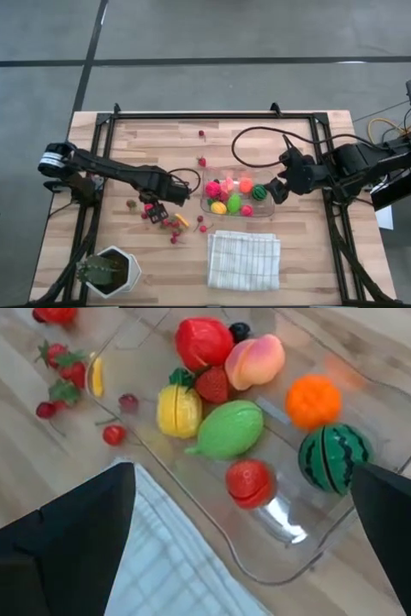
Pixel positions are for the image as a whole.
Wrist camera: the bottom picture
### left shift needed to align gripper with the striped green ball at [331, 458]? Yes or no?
no

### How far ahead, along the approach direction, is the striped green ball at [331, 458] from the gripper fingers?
Roughly 0.164 meters.

